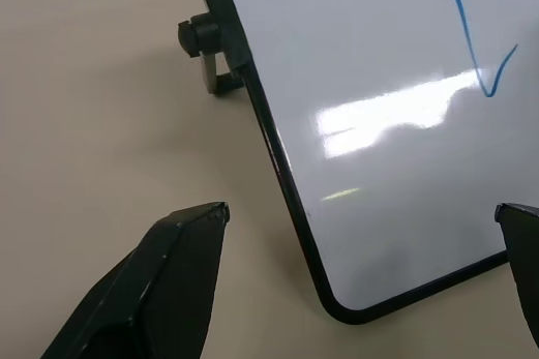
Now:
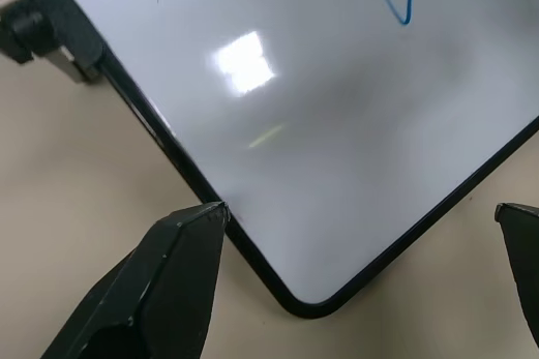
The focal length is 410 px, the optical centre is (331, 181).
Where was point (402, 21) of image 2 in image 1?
[488, 93]
